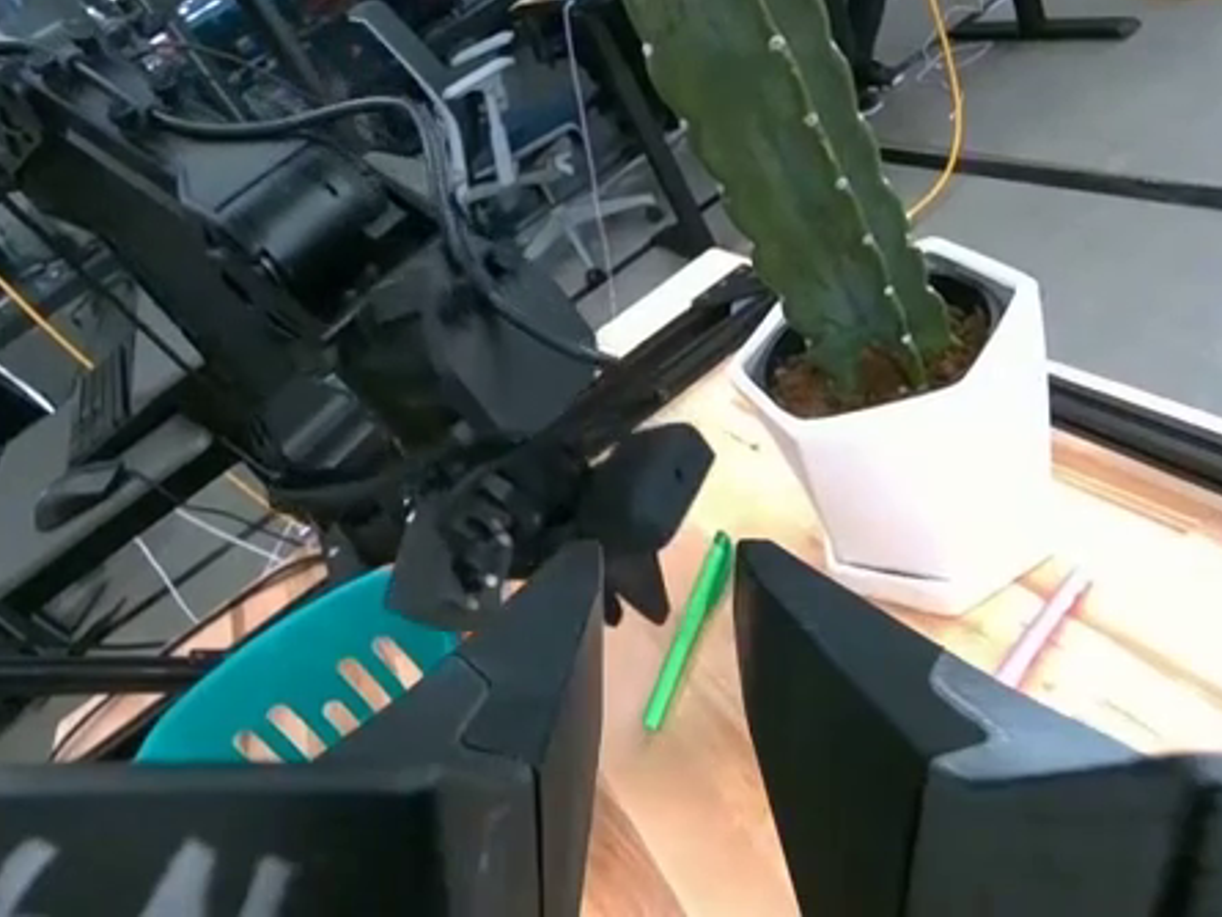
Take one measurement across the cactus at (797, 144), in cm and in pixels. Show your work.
Real size ≈ 6.1 cm
Endpoints: (715, 177), (863, 118)
Size in the image = √((863 − 715)² + (177 − 118)²) = 159 px
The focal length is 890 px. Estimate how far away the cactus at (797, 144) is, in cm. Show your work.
Depth = focal length × real size ÷ size in the image = 890 × 6.1 ÷ 159 = 34.1 cm
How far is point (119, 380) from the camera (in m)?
1.263
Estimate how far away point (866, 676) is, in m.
0.071
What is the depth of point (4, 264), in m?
3.156
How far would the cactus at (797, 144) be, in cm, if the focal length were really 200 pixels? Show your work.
Depth = focal length × real size ÷ size in the image = 200 × 6.1 ÷ 159 = 7.7 cm
